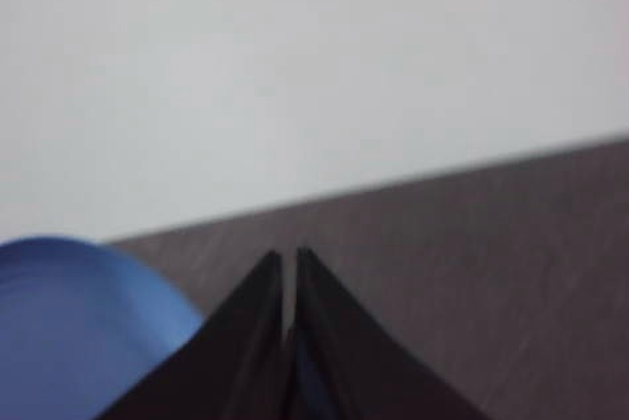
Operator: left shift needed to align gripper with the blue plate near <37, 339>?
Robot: yes
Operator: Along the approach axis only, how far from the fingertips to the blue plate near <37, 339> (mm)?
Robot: about 169 mm
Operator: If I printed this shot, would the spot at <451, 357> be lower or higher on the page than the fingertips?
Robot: lower
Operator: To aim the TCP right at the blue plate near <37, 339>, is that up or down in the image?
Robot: down
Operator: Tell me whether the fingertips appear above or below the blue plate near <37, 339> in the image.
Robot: above
